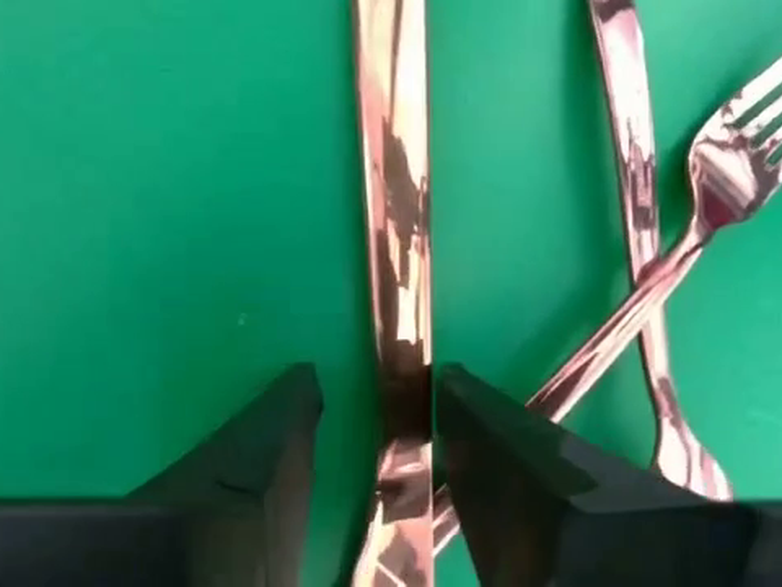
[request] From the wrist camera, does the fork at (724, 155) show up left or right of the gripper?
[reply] right
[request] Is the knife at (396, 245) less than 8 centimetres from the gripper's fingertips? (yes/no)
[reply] Yes
